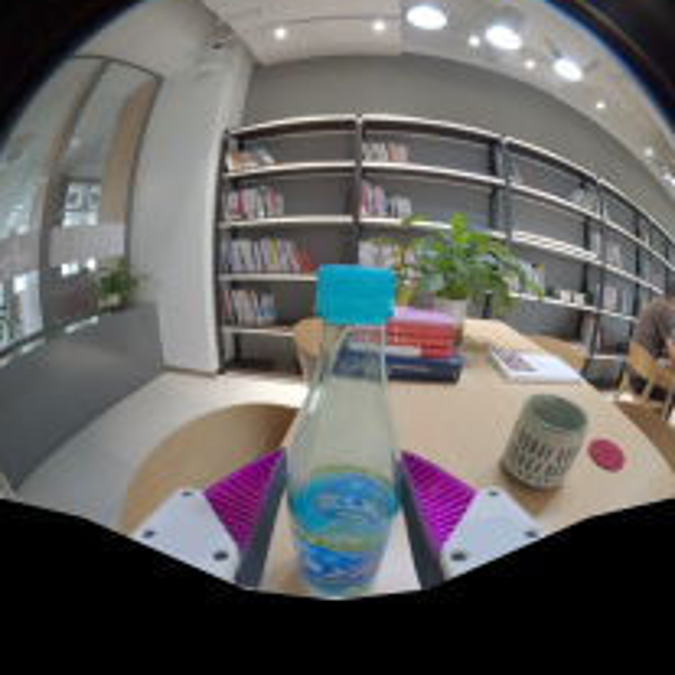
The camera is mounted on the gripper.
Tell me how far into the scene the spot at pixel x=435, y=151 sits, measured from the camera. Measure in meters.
~1.809 meters

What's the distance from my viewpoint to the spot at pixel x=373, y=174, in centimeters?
~192.1 centimeters

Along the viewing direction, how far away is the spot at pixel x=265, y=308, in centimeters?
~224.2 centimeters

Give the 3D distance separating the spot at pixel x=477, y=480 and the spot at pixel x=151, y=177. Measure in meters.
~2.854 meters

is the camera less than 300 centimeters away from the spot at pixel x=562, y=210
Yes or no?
yes

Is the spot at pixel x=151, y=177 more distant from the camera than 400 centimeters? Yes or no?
no

